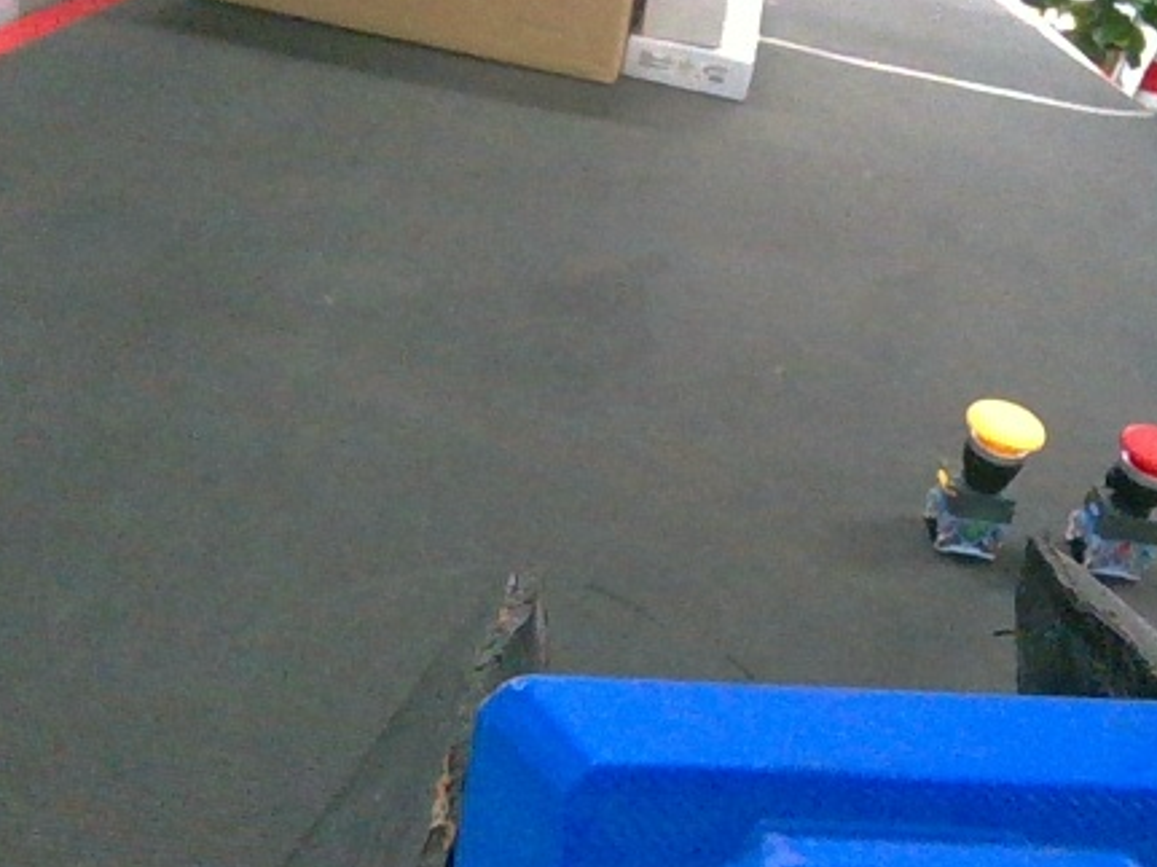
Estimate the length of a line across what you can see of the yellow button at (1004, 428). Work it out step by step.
Physical span ≈ 3.4 cm
Endpoints: (978, 402), (1029, 453)
Span in the image = √((1029 − 978)² + (453 − 402)²) = 72 px
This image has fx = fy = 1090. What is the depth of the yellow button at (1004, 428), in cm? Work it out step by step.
Depth = focal length × physical span ÷ span in the image = 1090 × 3.4 ÷ 72 = 51.5 cm
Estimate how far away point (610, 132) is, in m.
1.026
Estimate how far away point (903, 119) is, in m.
1.270
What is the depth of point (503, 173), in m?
0.889
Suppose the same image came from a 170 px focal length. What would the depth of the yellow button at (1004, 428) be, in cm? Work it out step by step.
Depth = focal length × physical span ÷ span in the image = 170 × 3.4 ÷ 72 = 8.0 cm
